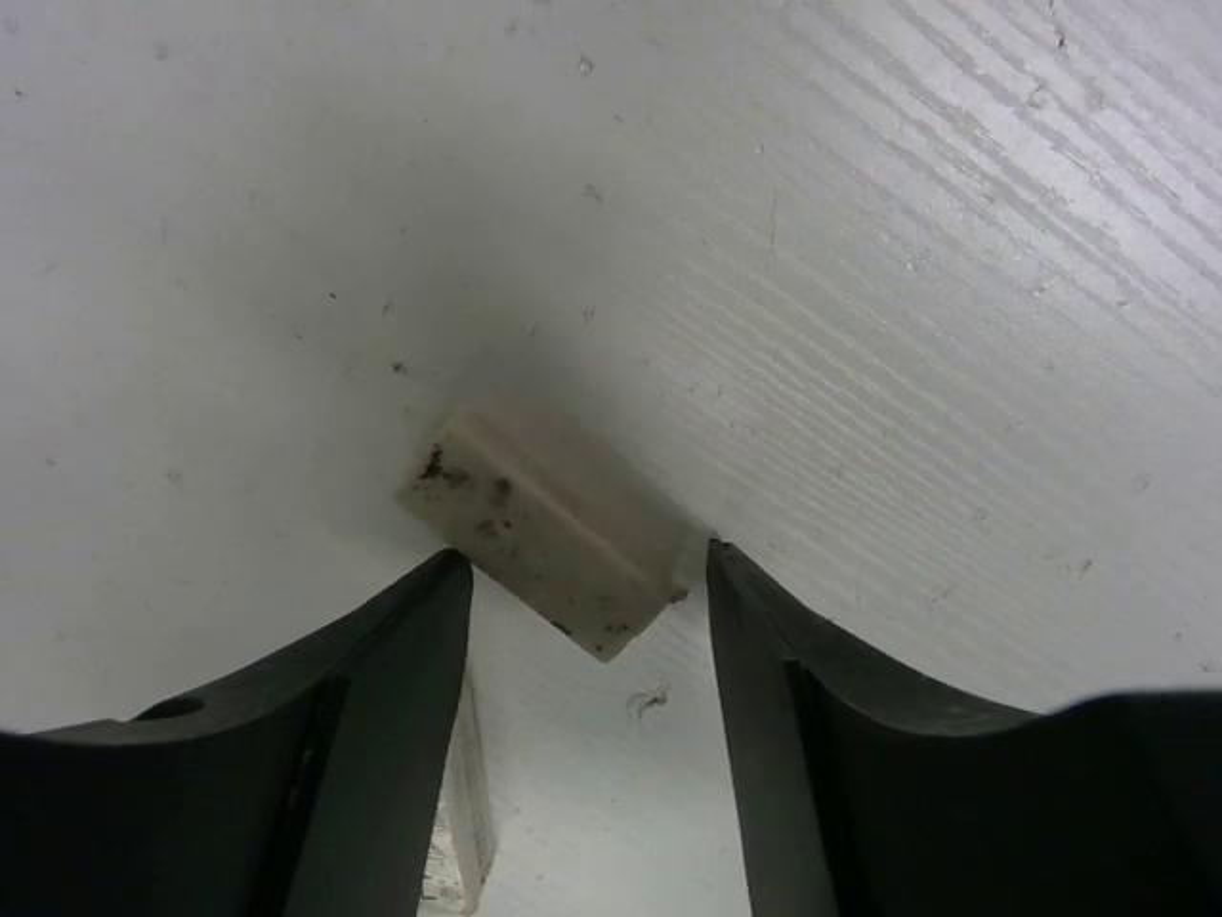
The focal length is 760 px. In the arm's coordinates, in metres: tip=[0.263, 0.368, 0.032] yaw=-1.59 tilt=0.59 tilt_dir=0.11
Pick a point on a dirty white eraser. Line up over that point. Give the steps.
Dirty white eraser: at (545, 516)
Spot straight below the gripper: (588, 561)
Offset right in the image ~ -0.007 m
Offset up in the image ~ 0.012 m
Image right, in the arm's axes = (cos(yaw), sin(yaw)) = (cos(-1.59), sin(-1.59)) = (-0.019, -1.000)
Image up, in the arm's axes = (-sin(yaw), cos(yaw)) = (1.000, -0.019)
Move = offset right * image right + offset up * image up = -0.007 * (-0.019, -1.000) + 0.012 * (1.000, -0.019) = (0.012, 0.007) m
Target = tip + move = (0.263, 0.368) + (0.012, 0.007) = (0.275, 0.375) m
Distance to move = sqrt(0.012**2 + 0.007**2) = 0.014 m
Lined up already (within 0.02 m)? 0.014 < 0.02, so yes
